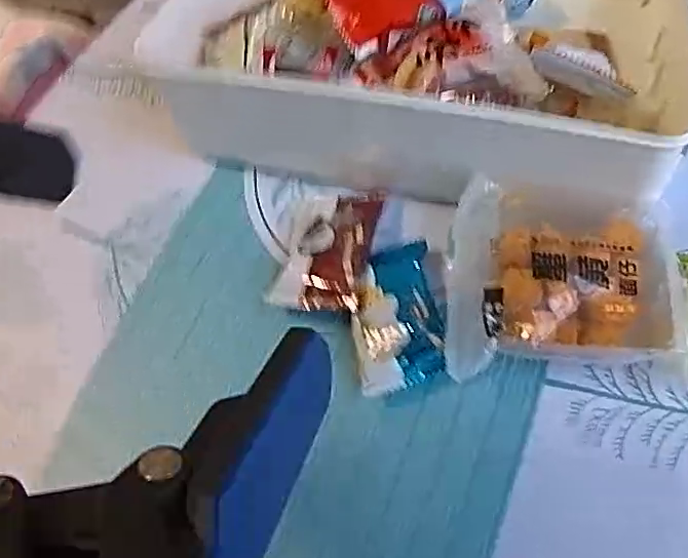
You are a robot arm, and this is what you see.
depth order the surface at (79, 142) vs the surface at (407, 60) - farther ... The surface at (79, 142).
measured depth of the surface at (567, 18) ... 42.0cm.
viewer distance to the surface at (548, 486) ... 27.0cm.
